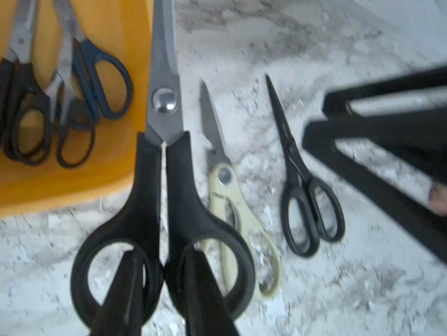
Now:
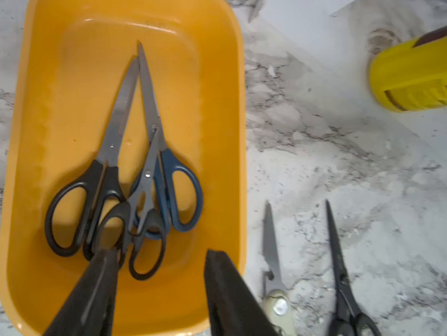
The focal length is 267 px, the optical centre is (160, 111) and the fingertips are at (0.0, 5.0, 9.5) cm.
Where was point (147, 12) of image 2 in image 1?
out of view
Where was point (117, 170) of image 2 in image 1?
[32, 67]
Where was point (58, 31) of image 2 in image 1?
out of view
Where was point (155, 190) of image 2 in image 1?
[77, 81]
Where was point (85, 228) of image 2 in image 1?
[1, 126]
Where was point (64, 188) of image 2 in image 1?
out of view
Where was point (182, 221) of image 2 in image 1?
[112, 110]
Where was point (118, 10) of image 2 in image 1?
out of view
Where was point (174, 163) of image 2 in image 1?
[96, 54]
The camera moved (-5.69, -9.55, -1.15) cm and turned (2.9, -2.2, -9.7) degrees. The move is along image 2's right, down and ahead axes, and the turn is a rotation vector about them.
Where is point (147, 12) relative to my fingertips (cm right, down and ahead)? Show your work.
Same point in image 1: out of view, so can't triangulate
Estimated depth: about 26.2 cm
Right of the camera: about -1.2 cm
Down from the camera: about -9.1 cm
Offset = (right, down, depth) - fingertips = (-1.2, -9.1, 26.2) - (0.0, 5.0, 9.5) = (-1.2, -14.1, 16.7) cm
Between the fingers? no
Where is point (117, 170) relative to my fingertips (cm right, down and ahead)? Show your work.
Same point in image 1: (32, 67)
Lens distortion: small
With the camera's turn undone = (32, 67) rotated by (-2.9, 2.2, 9.7) degrees = (53, 62)
Parallax in y = 62 - 170 = -108 px
Pixels from centre = 62 - 111 = -49 px
Depth = (focal length * move down - pixels from centre * move ahead) / parallax = (267 * (-9.55) - (-49) * (-1.15)) / (-108) = (-2549.85 - 56.35) / (-108) = -2606.2 / (-108) = 24.1 cm
Right of the camera: about -3.9 cm
Down from the camera: about 5.0 cm
Offset = (right, down, depth) - fingertips = (-3.9, 5.0, 24.1) - (0.0, 5.0, 9.5) = (-3.9, 0.0, 14.6) cm
Between the fingers? no
